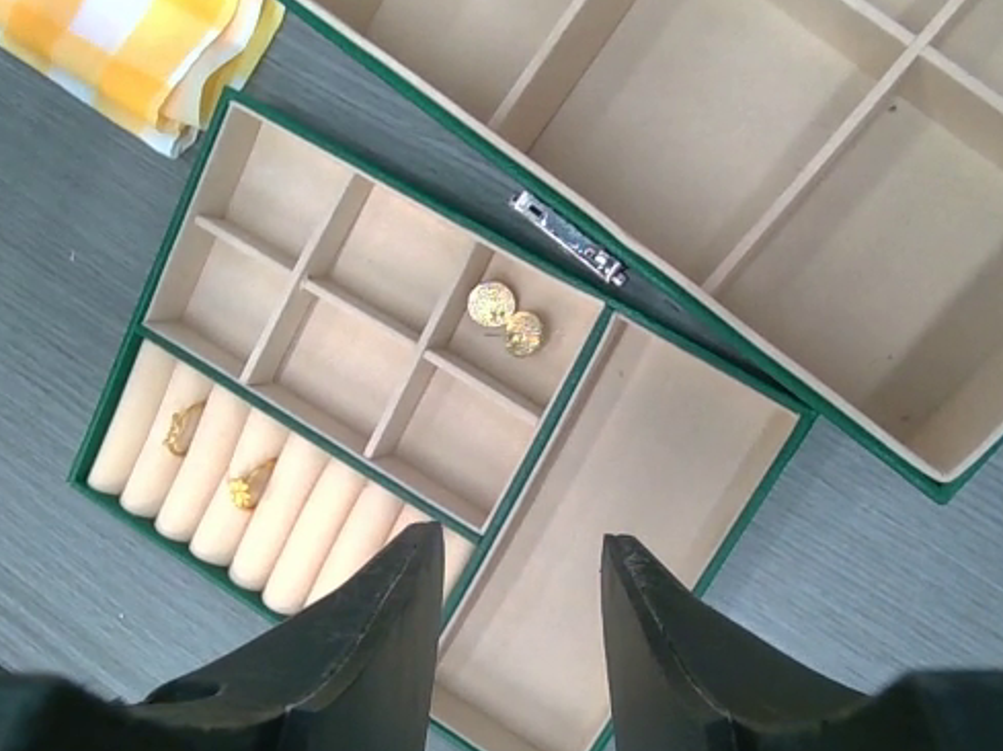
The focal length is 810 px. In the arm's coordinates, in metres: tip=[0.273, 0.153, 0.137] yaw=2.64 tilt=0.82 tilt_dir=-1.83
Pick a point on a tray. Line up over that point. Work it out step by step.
Tray: pixel (632, 499)
Going straight down, the gripper lands at: (611, 482)
Offset right in the image ≈ 0.006 m
Offset up in the image ≈ -0.006 m
Image right, in the arm's axes = (cos(yaw), sin(yaw)) = (cos(2.64), sin(2.64)) = (-0.877, 0.481)
Image up, in the arm's axes = (-sin(yaw), cos(yaw)) = (-0.481, -0.877)
Move = offset right · image right + offset up · image up = 0.006 · (-0.877, 0.481) + (-0.006) · (-0.481, -0.877) = (-0.002, 0.008) m
Target = tip + move = (0.273, 0.153) + (-0.002, 0.008) = (0.271, 0.161) m
Distance to move = √((-0.002)² + 0.008²) = 0.008 m
Lined up already (within 0.02 m)? 0.008 < 0.02, so yes
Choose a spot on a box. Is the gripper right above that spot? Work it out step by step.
Box: pixel (694, 109)
Going straight down, the gripper lands at: (611, 482)
Offset right in the image ≈ 0.025 m
Offset up in the image ≈ 0.115 m
Image right, in the arm's axes = (cos(yaw), sin(yaw)) = (cos(2.64), sin(2.64)) = (-0.877, 0.481)
Image up, in the arm's axes = (-sin(yaw), cos(yaw)) = (-0.481, -0.877)
Move = offset right · image right + offset up · image up = 0.025 · (-0.877, 0.481) + 0.115 · (-0.481, -0.877) = (-0.077, -0.089) m
Target = tip + move = (0.273, 0.153) + (-0.077, -0.089) = (0.196, 0.064) m
Distance to move = √((-0.077)² + (-0.089)²) = 0.118 m
Lined up (within 0.02 m)? 0.118 ≥ 0.02, so no
